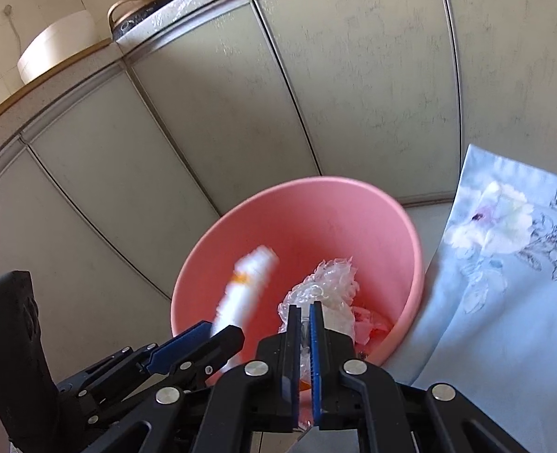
Which is the closer of the two, the spot at [452, 347] or the spot at [389, 198]? The spot at [452, 347]
Tell me how far into the scene the spot at [255, 176] sits, measured from the camera. 83.0 centimeters
Tell me the distance from the viewpoint to the spot at [245, 86]. 63.0 centimeters
If I'm looking through this camera, how far away is the spot at [447, 399]? 5.5 centimeters
Please determine how far apart the spot at [255, 176] and the spot at [452, 347] are. 74.4 centimeters
Is the spot at [222, 212] further back in the scene than the spot at [412, 374]? True or false? True
